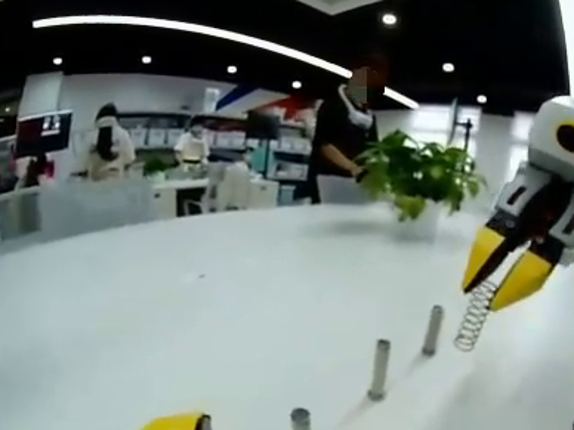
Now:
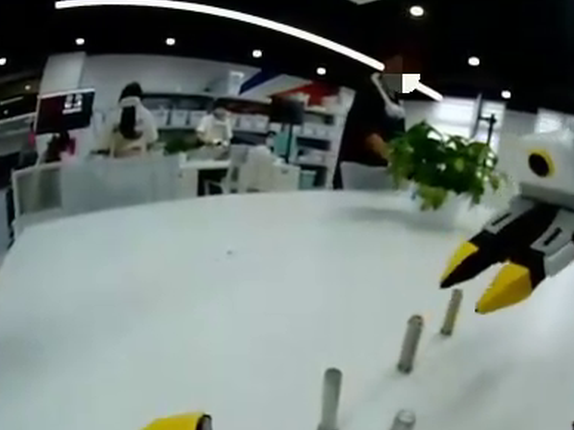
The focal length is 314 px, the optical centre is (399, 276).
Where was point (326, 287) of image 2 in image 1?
[301, 308]
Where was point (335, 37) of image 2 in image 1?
[308, 49]
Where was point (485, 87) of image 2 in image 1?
[461, 93]
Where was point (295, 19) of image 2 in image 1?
[269, 33]
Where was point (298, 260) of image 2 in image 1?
[272, 281]
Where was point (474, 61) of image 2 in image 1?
[448, 67]
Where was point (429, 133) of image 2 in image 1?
[405, 142]
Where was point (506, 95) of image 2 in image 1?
[482, 99]
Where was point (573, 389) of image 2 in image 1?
[567, 401]
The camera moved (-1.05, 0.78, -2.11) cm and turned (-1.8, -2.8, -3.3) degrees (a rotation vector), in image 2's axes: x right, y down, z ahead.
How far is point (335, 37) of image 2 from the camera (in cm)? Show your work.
In image 1: (308, 49)
Lens distortion: too large to triangulate
Depth by eye ≈ 357.5 cm
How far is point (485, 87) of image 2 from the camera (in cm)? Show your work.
In image 1: (461, 93)
Lens distortion: too large to triangulate
Depth by eye ≈ 426.7 cm
